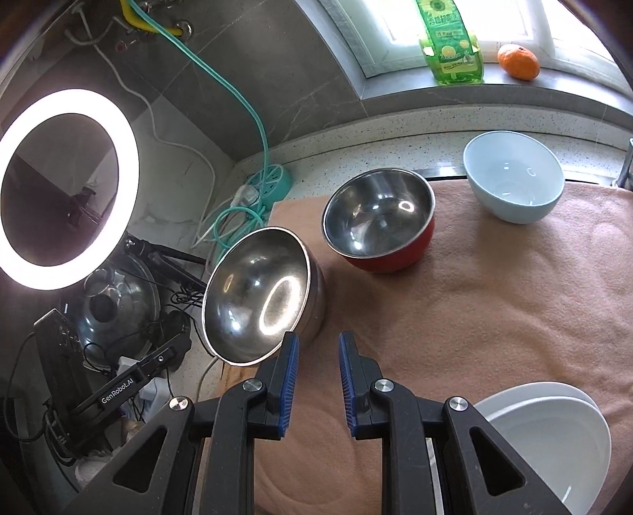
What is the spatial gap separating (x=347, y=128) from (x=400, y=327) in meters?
0.358

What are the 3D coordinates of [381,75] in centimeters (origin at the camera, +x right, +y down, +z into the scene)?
(12.3, -38.7, 34.5)

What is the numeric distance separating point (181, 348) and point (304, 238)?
0.204 metres

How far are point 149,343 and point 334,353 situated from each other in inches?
19.28

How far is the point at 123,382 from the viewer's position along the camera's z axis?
123 millimetres

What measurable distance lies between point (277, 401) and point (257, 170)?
1.886ft

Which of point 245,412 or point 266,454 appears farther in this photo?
point 266,454

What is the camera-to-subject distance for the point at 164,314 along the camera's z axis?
1.568ft

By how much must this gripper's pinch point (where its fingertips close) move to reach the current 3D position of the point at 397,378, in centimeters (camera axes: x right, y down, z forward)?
(6.9, 5.5, 6.5)

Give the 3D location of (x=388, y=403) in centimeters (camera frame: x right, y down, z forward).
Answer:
(2.3, 4.2, 7.0)

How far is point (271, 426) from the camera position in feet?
0.211

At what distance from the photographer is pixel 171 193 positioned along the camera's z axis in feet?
1.378

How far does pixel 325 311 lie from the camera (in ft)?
0.778

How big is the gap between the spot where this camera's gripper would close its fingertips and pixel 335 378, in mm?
114

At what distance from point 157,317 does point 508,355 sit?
637mm

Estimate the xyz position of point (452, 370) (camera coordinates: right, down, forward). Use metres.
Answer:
(0.114, 0.081, 0.174)

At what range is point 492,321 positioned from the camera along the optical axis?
16.9 cm

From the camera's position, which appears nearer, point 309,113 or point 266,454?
point 266,454

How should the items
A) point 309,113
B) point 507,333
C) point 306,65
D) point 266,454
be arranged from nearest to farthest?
point 507,333 → point 266,454 → point 306,65 → point 309,113

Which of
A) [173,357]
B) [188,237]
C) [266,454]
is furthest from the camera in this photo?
[188,237]

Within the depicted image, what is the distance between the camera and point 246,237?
267 millimetres

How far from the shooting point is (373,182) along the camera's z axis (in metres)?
0.244

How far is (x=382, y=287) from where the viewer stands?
23.6cm

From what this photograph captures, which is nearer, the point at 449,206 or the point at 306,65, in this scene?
the point at 449,206

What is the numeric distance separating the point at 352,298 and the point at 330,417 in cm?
12.3

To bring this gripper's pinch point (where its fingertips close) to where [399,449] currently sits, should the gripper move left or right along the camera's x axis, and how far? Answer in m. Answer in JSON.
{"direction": "right", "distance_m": 0.020}

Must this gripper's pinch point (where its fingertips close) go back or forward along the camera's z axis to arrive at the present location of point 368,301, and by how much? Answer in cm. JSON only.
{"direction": "forward", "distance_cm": 10.9}
